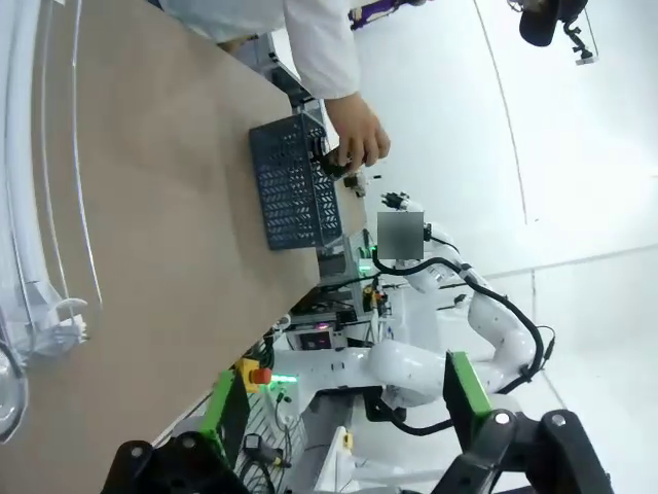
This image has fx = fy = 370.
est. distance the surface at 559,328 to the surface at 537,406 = 1.26m
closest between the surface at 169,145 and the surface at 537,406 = The surface at 169,145
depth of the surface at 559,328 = 4.23m
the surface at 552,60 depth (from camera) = 3.66m
